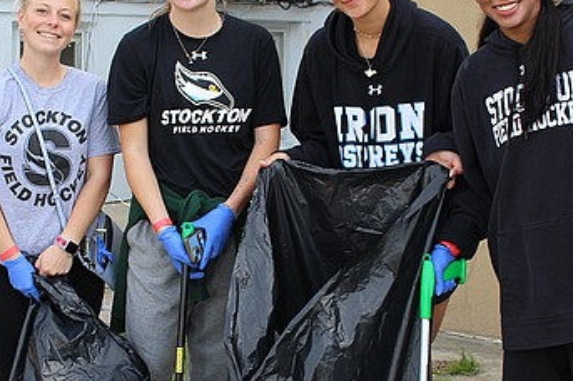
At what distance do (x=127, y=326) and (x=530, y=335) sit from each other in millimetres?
1361

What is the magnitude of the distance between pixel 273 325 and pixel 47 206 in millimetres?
854

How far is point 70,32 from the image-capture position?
3.98 meters

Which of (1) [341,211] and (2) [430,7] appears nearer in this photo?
(1) [341,211]

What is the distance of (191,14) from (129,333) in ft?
3.34

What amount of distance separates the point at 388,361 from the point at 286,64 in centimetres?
808

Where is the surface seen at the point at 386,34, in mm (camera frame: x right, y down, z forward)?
(288, -450, 3728)

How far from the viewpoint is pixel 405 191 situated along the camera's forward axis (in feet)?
11.9

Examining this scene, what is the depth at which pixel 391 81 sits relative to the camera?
3.74 meters

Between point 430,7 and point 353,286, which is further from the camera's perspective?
point 430,7

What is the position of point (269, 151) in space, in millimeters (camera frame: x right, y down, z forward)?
(-52, -120, 3941)

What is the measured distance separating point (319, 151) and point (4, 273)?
106 cm

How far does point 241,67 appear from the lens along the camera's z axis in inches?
153

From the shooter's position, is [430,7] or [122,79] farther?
[430,7]

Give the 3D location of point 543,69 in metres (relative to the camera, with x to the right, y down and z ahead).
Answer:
(0.63, -0.30, 3.21)

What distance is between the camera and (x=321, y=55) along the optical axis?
3.85 metres

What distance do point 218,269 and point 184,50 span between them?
68cm

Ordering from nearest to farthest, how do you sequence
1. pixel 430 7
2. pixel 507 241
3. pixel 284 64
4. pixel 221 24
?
pixel 507 241
pixel 221 24
pixel 430 7
pixel 284 64

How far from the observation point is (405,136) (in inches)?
149

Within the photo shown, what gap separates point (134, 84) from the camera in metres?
3.87

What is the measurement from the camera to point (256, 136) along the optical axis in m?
3.94

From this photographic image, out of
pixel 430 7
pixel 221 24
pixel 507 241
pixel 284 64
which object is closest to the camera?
pixel 507 241

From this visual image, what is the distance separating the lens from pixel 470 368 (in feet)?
19.9
